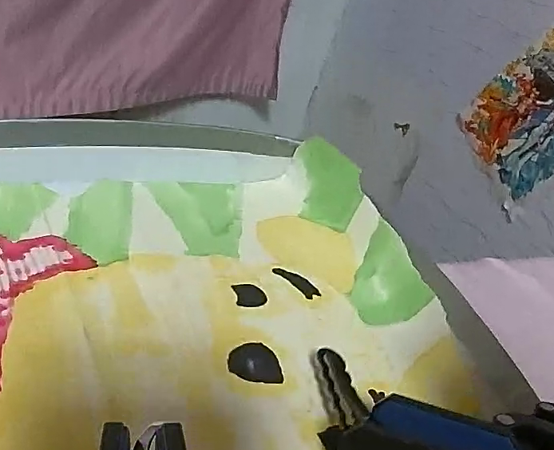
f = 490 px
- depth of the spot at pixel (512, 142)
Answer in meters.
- 0.999 m
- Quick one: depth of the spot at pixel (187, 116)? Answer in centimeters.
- 137.7 cm
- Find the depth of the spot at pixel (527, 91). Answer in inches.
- 37.5 in
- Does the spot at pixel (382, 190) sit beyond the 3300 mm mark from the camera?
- no
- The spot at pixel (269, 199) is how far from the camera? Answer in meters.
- 0.294 m
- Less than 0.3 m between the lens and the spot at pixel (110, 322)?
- yes
